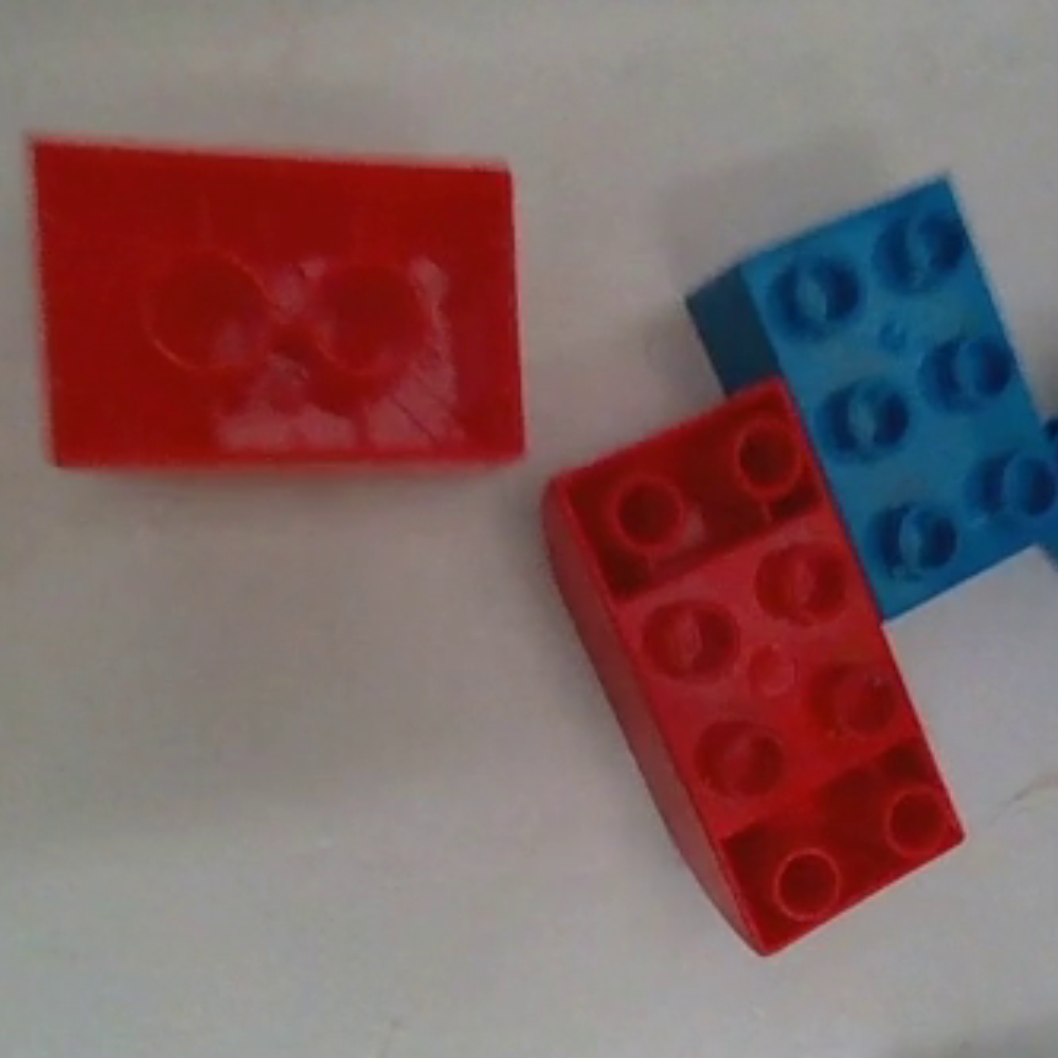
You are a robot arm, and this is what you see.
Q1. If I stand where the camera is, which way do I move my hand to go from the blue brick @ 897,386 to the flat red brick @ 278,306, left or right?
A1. left

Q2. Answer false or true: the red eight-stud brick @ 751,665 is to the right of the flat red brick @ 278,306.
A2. true

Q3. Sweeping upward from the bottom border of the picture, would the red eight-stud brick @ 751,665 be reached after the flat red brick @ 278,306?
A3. no

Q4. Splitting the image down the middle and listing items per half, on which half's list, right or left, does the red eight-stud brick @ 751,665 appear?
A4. right

